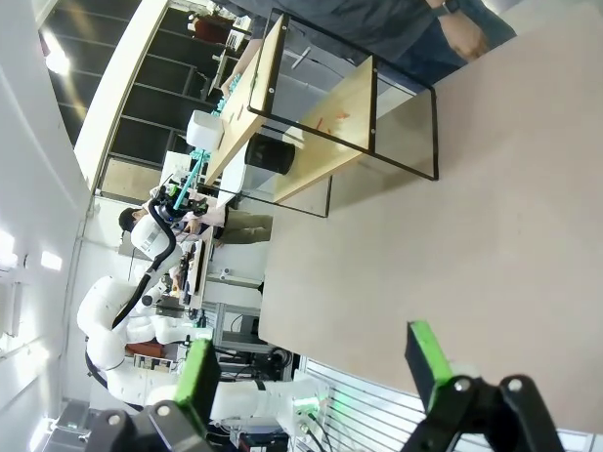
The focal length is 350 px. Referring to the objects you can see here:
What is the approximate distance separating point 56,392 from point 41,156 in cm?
399.7

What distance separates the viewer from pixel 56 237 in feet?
11.961

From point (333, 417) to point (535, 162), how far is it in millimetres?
871

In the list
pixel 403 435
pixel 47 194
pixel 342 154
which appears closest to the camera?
pixel 342 154

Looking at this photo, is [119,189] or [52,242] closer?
[52,242]

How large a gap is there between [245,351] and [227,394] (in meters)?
1.740

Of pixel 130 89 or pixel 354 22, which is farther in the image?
pixel 130 89

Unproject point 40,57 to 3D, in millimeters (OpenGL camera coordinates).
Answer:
(-1960, 1281, -1895)

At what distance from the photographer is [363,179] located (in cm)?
82.7

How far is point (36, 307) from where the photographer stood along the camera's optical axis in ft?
10.518

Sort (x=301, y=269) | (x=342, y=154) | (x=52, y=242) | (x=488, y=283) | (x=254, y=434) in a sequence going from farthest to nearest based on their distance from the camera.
(x=52, y=242) > (x=254, y=434) > (x=301, y=269) > (x=342, y=154) > (x=488, y=283)

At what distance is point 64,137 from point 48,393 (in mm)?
3663

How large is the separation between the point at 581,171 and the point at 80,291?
6127mm

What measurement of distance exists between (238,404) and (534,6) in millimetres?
2140

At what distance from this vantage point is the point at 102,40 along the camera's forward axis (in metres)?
4.799

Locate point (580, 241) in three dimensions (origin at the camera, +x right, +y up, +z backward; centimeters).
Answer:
(34.2, -1.8, -33.5)

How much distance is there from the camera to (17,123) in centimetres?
194.2

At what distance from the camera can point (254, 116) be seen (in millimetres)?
481

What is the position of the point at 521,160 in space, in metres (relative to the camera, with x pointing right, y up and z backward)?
(0.322, 0.097, -0.440)

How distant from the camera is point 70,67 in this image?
458.5 centimetres

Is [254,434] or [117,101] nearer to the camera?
[254,434]

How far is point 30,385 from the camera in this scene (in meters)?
3.005

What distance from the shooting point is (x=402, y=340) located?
0.592m
